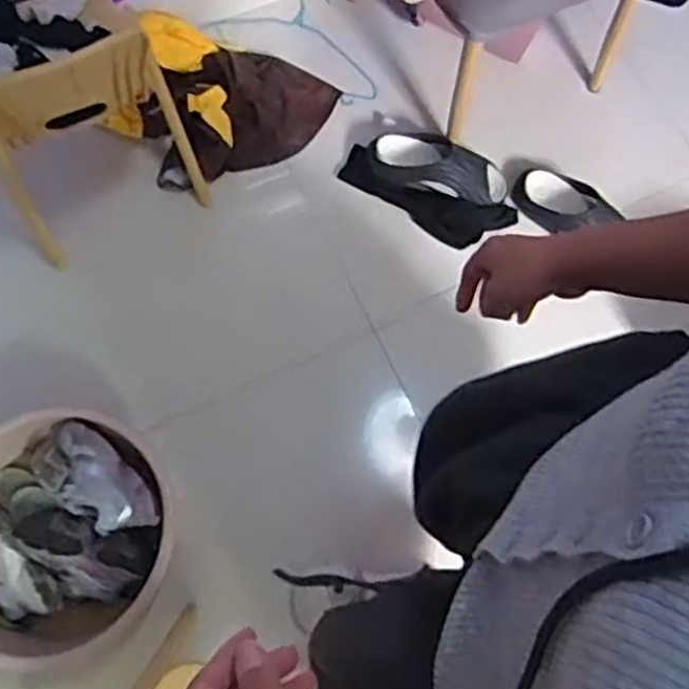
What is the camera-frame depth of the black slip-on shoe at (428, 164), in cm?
158.3
